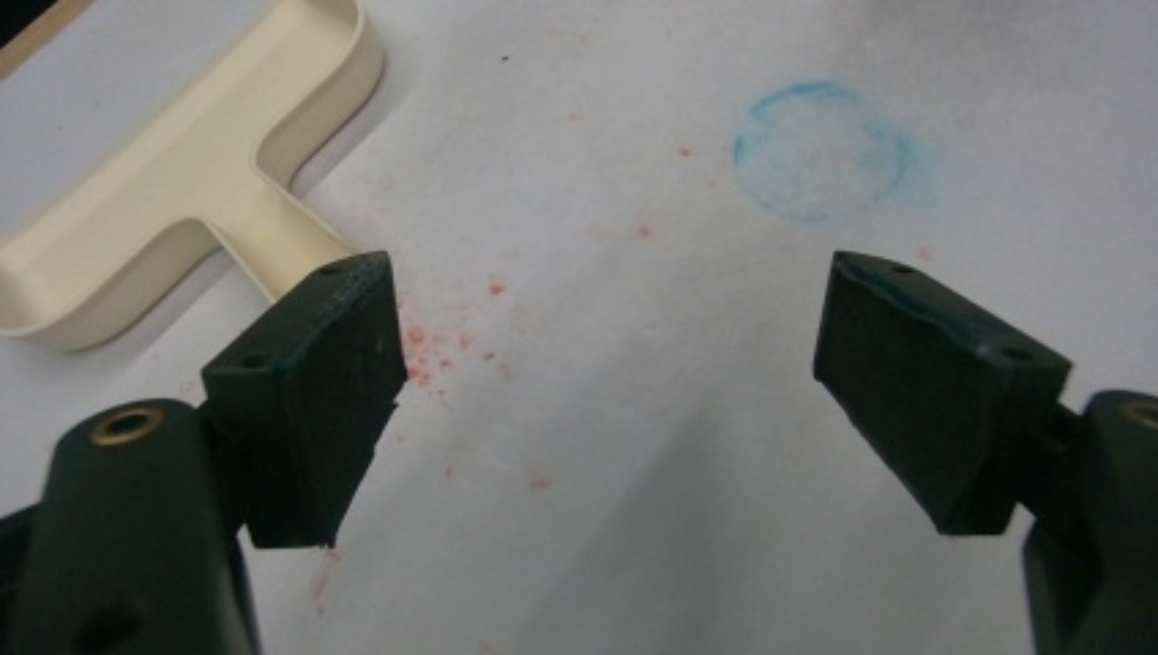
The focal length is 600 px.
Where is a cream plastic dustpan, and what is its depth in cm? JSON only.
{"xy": [187, 195], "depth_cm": 23.1}
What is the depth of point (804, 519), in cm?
12.8
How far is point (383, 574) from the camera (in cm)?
14.7
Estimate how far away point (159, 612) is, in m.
0.048
